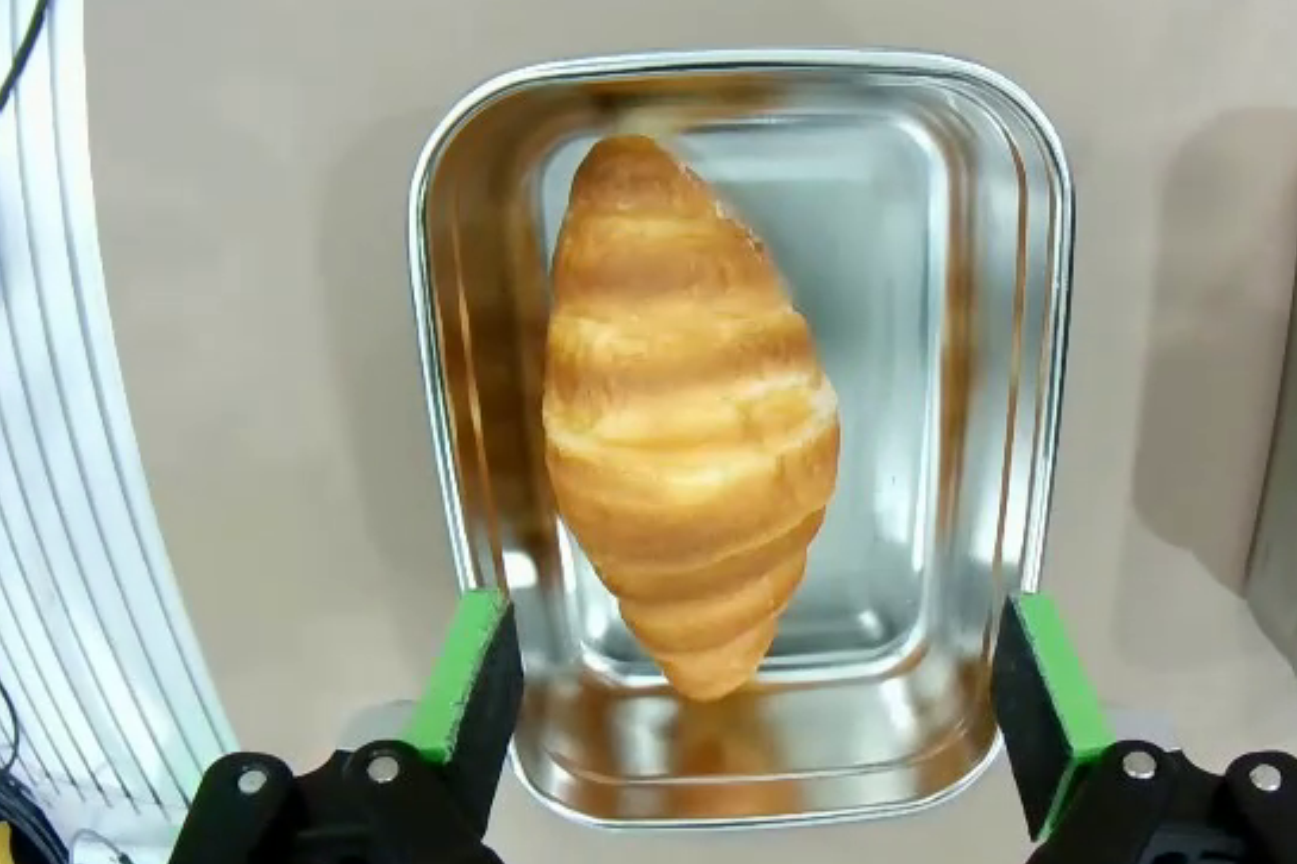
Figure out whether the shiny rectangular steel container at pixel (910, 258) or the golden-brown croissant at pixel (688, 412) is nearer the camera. golden-brown croissant
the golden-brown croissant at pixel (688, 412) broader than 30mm yep
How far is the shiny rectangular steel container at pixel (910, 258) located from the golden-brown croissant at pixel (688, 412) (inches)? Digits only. 2.9
